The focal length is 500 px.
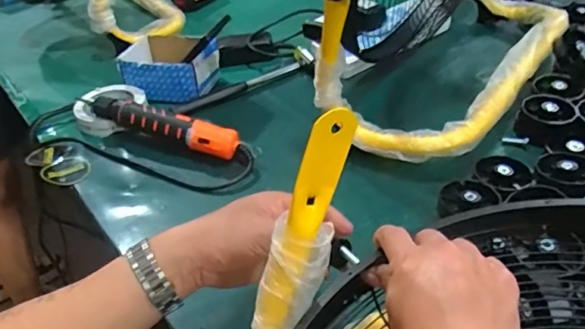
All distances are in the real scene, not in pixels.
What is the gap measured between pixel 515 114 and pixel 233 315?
49.5 centimetres

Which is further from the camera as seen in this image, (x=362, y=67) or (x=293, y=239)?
(x=362, y=67)

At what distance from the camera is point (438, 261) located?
1.030 ft

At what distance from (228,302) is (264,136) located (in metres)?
0.315

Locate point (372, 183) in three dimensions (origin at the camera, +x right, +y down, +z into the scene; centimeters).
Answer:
(10.4, 2.4, 65.6)

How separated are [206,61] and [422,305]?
2.136 feet

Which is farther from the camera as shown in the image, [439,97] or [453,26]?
[453,26]

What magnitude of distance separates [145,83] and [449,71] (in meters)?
0.524

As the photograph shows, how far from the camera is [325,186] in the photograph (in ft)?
1.055

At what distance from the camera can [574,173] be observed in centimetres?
58.7

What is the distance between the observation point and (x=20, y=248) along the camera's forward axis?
132.7 cm

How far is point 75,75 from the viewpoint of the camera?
1015 millimetres

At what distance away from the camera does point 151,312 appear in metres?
0.404

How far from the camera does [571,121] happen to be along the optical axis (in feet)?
2.201

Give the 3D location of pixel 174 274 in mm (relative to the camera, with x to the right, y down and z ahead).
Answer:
(-97, 90, 411)

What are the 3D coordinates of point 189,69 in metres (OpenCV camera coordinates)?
(-0.164, -0.152, 0.804)

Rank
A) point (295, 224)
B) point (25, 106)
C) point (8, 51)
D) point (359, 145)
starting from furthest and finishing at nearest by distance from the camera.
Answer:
point (8, 51) > point (25, 106) > point (359, 145) > point (295, 224)

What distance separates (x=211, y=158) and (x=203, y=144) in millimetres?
27

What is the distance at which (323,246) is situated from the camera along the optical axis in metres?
0.328

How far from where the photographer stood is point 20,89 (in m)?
1.000

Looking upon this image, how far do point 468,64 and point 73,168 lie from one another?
67.3 cm

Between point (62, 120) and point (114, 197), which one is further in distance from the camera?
point (62, 120)

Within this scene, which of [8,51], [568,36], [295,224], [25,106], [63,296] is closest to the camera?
[295,224]
